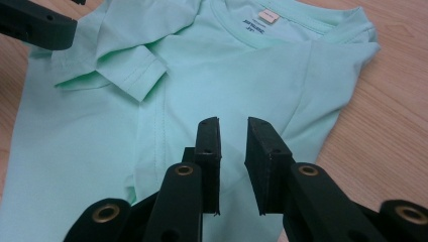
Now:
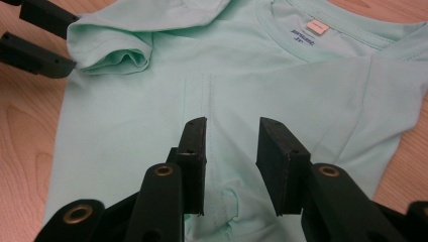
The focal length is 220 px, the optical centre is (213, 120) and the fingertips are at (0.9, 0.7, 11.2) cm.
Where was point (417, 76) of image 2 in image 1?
[351, 56]
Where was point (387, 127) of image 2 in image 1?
[324, 104]
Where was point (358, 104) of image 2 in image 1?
[300, 85]
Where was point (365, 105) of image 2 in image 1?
[307, 85]
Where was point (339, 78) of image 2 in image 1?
[284, 62]
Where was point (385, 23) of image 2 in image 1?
[327, 10]
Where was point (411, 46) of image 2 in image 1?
[347, 30]
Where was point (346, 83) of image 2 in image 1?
[290, 66]
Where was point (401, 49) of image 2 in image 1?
[339, 34]
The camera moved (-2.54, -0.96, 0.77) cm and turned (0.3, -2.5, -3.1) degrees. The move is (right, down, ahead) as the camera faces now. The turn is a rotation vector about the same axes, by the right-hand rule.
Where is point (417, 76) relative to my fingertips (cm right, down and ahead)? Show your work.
In image 1: (351, 56)
Lens distortion: small
Without the rotation = (351, 56) rotated by (-0.3, 2.5, 3.1) degrees = (368, 63)
Parallax in x = 368 - 417 = -49 px
Pixels from centre = 368 - 213 = 155 px
Depth = (focal length * move right - pixels from centre * move ahead) / parallax = (220 * (-2.54) - 155 * 0.77) / (-49) = (-558.8 - 119.35) / (-49) = -678.15 / (-49) = 13.8 cm
Right of the camera = (x - centre x) * depth / focal length = (417 - 213) * 13.8 / 220 = 12.8 cm
Down from the camera = (y - centre y) * depth / focal length = (76 - 120) * 13.8 / 220 = -2.8 cm
From the fingertips = (right, down, depth) - fingertips = (12.8, -2.8, 13.8) - (0.9, 0.7, 11.2) = (11.9, -3.5, 2.6) cm
Between the fingers? no
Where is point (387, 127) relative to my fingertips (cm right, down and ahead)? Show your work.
In image 1: (324, 104)
Lens distortion: small
Without the rotation = (324, 104) rotated by (-0.3, 2.5, 3.1) degrees = (337, 111)
Parallax in x = 337 - 387 = -50 px
Pixels from centre = 337 - 213 = 124 px
Depth = (focal length * move right - pixels from centre * move ahead) / parallax = (220 * (-2.54) - 124 * 0.77) / (-50) = (-558.8 - 95.48) / (-50) = -654.28 / (-50) = 13.1 cm
Right of the camera = (x - centre x) * depth / focal length = (387 - 213) * 13.1 / 220 = 10.4 cm
Down from the camera = (y - centre y) * depth / focal length = (127 - 120) * 13.1 / 220 = 0.4 cm
From the fingertips = (right, down, depth) - fingertips = (10.4, 0.4, 13.1) - (0.9, 0.7, 11.2) = (9.5, -0.3, 1.9) cm
Between the fingers? no
